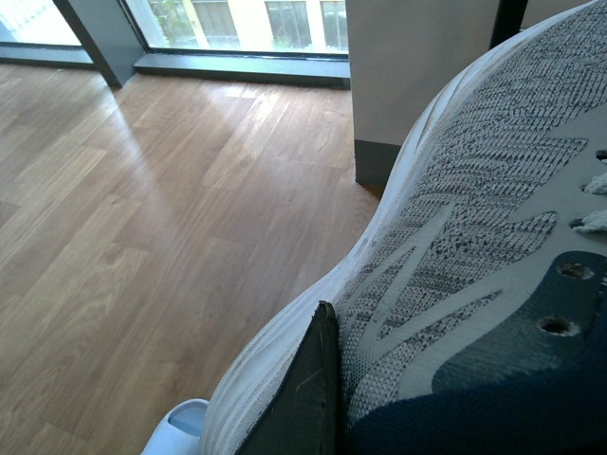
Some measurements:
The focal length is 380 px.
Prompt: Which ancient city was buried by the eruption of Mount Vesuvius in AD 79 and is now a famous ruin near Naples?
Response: Pompeii

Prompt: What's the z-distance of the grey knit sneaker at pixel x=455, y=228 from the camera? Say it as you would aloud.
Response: Nine centimetres.

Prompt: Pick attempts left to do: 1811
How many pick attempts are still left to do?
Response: There are 1811 pick attempts left to do.

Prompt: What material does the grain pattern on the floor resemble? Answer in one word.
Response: Wood

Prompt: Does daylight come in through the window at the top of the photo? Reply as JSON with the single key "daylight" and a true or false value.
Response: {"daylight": true}

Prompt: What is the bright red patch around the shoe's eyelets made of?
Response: The patch is dark, not red.

